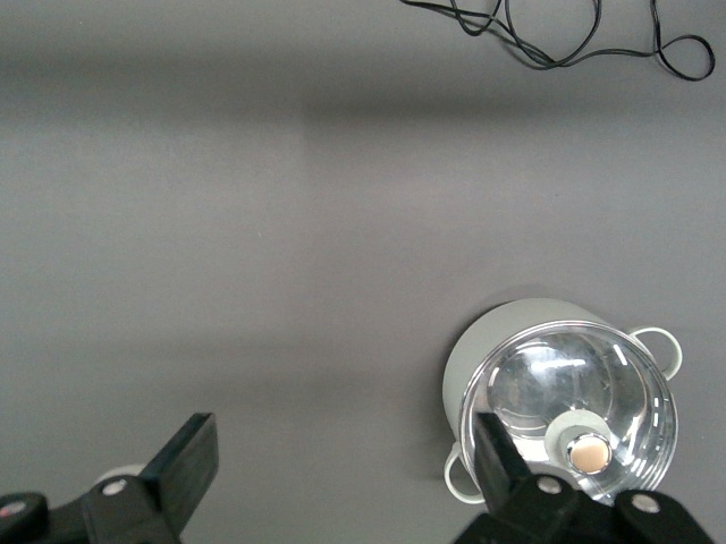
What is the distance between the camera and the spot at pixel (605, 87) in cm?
Approximately 56.7 cm
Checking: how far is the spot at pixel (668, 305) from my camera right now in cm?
Approximately 59.8 cm
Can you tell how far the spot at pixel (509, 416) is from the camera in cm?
Approximately 57.6 cm
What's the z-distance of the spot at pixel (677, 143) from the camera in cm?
Approximately 57.3 cm
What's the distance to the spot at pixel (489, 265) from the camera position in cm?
Approximately 59.7 cm
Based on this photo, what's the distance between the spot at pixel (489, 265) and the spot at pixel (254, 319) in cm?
Approximately 33.2 cm
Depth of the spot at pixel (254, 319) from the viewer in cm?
Approximately 61.2 cm
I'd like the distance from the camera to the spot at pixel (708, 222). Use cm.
Approximately 58.4 cm
